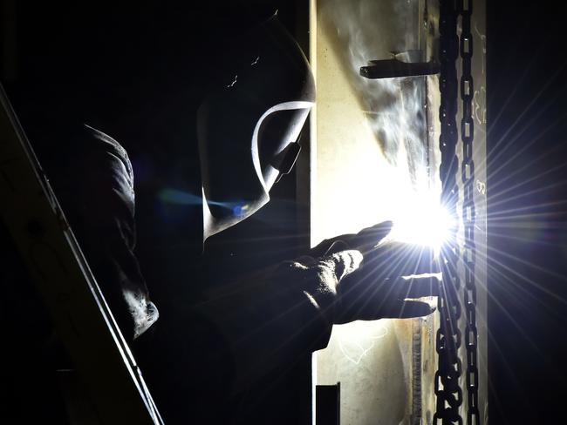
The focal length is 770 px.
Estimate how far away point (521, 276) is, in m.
0.87
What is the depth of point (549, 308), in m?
0.86
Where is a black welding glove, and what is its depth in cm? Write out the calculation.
Pixel: (368, 276)
Opposite edges: (291, 273), (438, 281)
Apparent size = sqrt((438 - 291)**2 + (281 - 273)**2) = 147 px
Actual size ~ 20.3 cm
Depth = focal length * actual size / apparent size = 770 * 20.3 / 147 = 106.3 cm
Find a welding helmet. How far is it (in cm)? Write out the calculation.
Pixel: (251, 123)
Opposite edges: (220, 231), (276, 15)
Apparent size = sqrt((276 - 220)**2 + (231 - 15)**2) = 223 px
Actual size ~ 30.5 cm
Depth = focal length * actual size / apparent size = 770 * 30.5 / 223 = 105.3 cm
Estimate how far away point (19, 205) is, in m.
0.66
